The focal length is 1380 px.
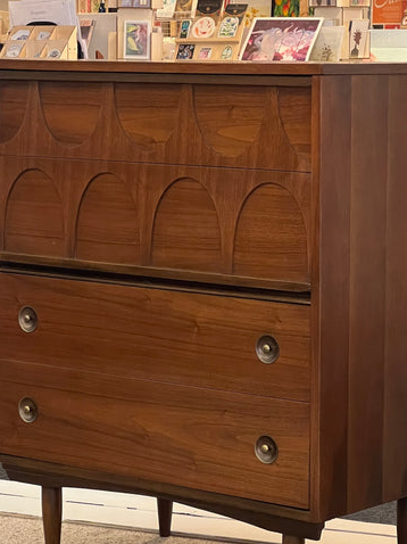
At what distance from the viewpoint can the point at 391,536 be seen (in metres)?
3.20

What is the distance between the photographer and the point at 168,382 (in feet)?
9.00

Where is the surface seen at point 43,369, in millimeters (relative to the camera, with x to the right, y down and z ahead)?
(-339, 206, 2928)

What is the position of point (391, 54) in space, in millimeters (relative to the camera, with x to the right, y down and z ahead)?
(853, -986, 6261)

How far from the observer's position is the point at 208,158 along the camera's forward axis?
2659 mm

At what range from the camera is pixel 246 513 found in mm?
2676

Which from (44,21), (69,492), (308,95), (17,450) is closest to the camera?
(308,95)

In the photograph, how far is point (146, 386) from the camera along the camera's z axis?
2772mm

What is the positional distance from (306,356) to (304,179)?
327mm

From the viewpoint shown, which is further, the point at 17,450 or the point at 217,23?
the point at 217,23

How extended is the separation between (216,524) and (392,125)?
1.17 metres

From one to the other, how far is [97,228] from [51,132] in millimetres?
229

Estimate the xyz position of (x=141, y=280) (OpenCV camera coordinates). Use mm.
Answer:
(-126, 17, 2799)

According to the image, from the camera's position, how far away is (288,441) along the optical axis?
258 centimetres

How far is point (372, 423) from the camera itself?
2.66m

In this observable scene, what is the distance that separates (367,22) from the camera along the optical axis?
5.68 m

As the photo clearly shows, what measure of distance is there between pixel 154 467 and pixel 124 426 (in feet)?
0.35

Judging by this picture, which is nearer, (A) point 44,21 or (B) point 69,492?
(B) point 69,492

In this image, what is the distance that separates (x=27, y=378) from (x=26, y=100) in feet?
1.93

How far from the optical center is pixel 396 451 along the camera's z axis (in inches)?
107

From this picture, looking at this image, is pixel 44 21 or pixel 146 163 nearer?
pixel 146 163

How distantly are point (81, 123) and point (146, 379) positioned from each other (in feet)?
1.78

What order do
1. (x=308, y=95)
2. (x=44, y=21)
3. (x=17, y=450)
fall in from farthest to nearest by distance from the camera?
(x=44, y=21)
(x=17, y=450)
(x=308, y=95)
